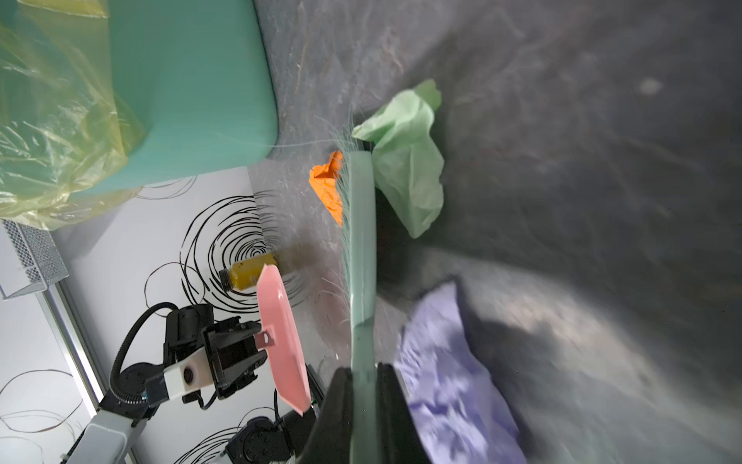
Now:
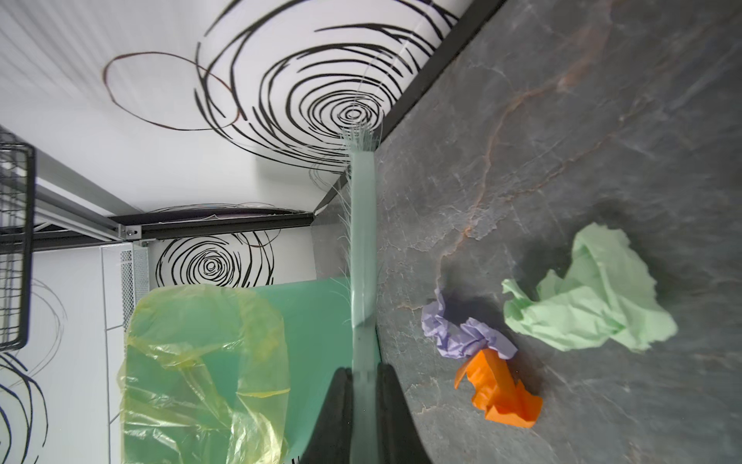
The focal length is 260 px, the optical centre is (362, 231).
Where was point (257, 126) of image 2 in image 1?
out of view
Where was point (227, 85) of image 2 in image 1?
out of view
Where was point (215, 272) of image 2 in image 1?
hidden
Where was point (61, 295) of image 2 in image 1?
out of view
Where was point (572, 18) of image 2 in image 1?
out of view
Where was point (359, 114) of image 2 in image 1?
out of view
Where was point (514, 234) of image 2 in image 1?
out of view
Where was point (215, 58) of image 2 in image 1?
out of view
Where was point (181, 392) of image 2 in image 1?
out of view
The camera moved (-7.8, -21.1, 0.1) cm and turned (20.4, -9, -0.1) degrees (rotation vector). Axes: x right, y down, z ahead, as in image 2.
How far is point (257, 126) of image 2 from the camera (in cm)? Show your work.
Match in image 1: out of view, so can't triangulate
Depth by eye: about 33.8 cm
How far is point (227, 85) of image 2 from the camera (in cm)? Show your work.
Match in image 1: out of view, so can't triangulate
Depth by eye: about 26.3 cm
